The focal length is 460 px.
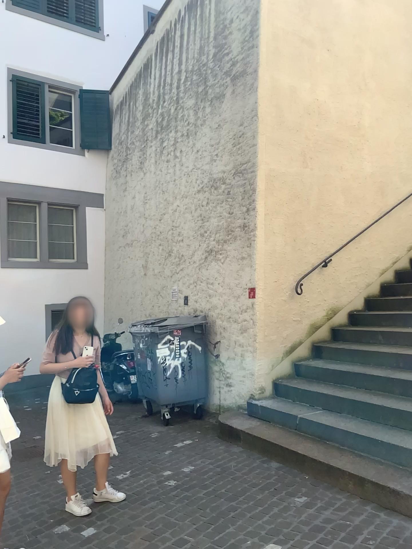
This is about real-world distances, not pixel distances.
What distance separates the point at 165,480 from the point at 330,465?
1.37 m

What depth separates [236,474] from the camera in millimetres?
3834

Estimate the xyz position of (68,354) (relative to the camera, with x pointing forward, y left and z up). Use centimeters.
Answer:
(351, 106, -62)

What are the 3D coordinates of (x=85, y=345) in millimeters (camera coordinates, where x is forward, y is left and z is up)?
(3570, 942, -564)

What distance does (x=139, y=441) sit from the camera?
498 centimetres

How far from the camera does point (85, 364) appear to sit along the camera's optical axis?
3582 millimetres

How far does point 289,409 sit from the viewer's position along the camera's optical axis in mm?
4555

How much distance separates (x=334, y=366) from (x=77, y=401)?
2.73 metres

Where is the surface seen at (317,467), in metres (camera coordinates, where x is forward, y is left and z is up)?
(3.74, -0.90, -1.59)

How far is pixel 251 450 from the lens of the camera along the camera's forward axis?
433 centimetres

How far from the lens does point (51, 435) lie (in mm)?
3389

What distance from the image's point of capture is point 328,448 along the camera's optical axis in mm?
3799

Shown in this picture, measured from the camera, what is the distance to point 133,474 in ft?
13.3

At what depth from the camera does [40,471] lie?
4.42 meters
